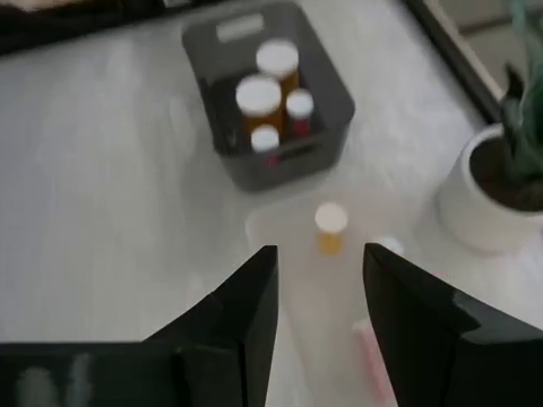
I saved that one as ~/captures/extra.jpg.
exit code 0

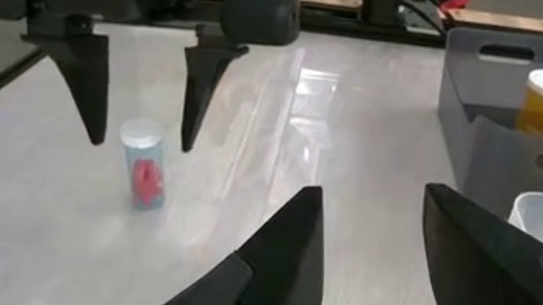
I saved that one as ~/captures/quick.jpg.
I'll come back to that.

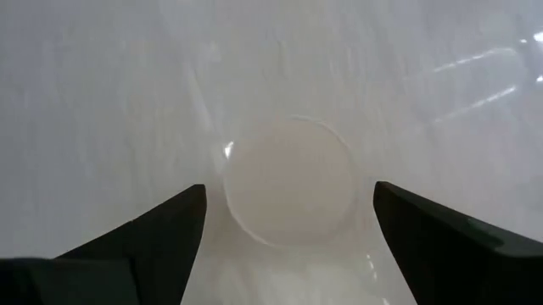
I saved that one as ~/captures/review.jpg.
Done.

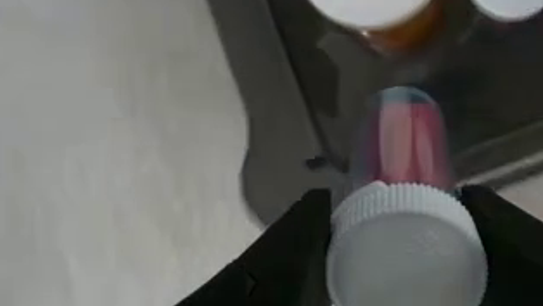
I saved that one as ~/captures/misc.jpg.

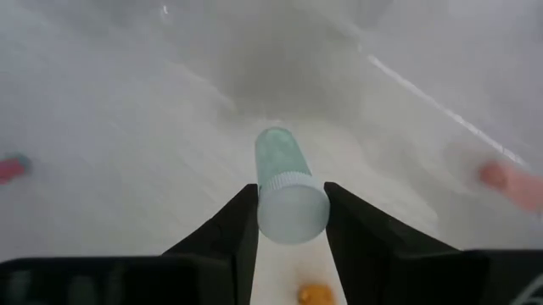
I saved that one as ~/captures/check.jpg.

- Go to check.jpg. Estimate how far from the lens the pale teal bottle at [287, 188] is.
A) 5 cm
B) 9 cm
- B
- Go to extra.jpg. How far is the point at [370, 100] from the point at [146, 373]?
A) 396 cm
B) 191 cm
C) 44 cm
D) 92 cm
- C
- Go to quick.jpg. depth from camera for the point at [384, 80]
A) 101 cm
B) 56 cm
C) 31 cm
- B
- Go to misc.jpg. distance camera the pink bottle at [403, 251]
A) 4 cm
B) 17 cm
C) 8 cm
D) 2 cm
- C
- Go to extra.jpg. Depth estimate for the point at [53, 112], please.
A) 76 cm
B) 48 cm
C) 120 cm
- B
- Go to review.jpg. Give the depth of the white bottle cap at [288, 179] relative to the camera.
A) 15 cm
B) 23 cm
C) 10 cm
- C
